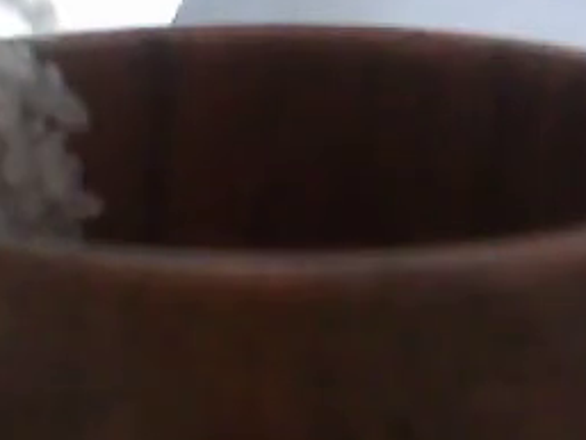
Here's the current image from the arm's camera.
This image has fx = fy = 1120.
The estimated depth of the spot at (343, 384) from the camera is 5.7 centimetres.
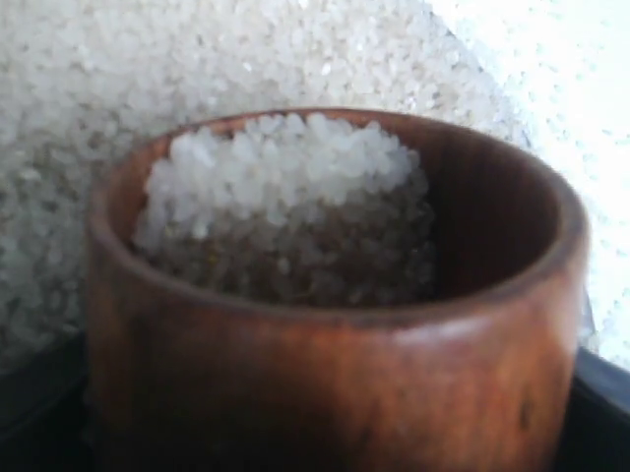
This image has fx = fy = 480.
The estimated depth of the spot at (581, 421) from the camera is 7.5 centimetres.
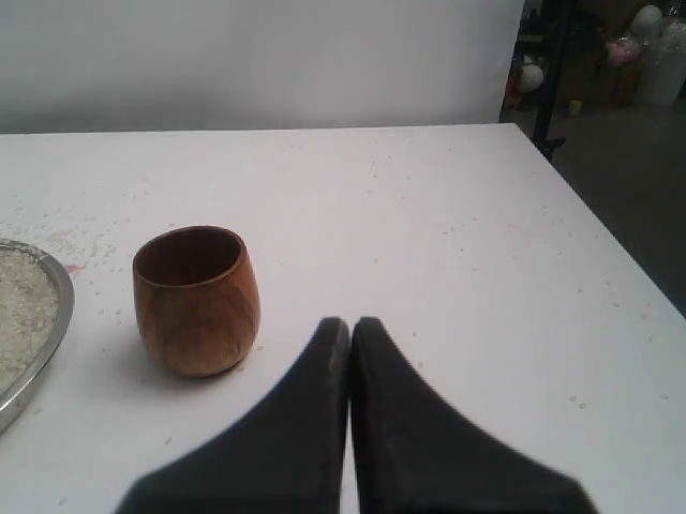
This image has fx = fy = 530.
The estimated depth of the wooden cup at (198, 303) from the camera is 31.0 centimetres.
